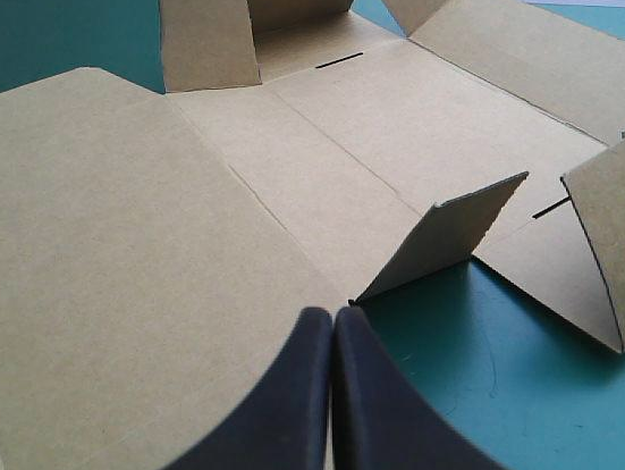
<question>Length of the straight line joining pixel (x=187, y=271) and pixel (x=235, y=91) in cm? Format: JSON</question>
<answer>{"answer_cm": 23.5}</answer>
<question>Which object lies further away from the lens, pixel (x=187, y=271) or pixel (x=413, y=101)? Format: JSON</question>
<answer>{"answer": "pixel (x=413, y=101)"}</answer>
<question>Find which of pixel (x=235, y=91) and pixel (x=162, y=284) lies farther from the camera. Format: JSON</question>
<answer>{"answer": "pixel (x=235, y=91)"}</answer>
<question>Work out how far pixel (x=73, y=363) is from the camera's viewpoint. In cm, please. Format: JSON</question>
<answer>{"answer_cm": 30.9}</answer>
<question>How far away from the viewer does pixel (x=466, y=411) sit in cm? Format: JSON</question>
<answer>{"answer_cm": 28.8}</answer>
